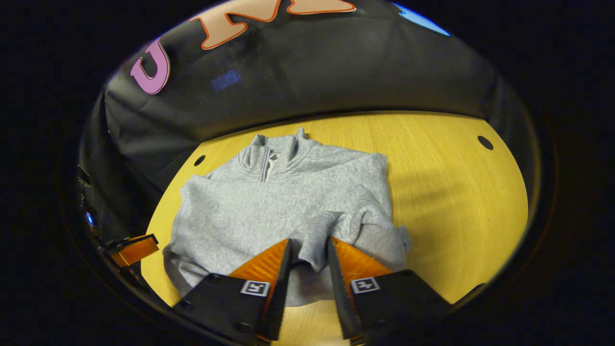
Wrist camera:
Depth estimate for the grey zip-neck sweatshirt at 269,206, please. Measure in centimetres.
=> About 21.0 centimetres from the camera.
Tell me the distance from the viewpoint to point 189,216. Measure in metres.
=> I'd estimate 0.206 metres.
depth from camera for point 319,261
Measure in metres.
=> I'd say 0.117 metres.
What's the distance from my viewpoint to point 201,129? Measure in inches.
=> Around 16.5 inches.
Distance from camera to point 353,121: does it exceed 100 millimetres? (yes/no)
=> yes
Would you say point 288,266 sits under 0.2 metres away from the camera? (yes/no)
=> yes
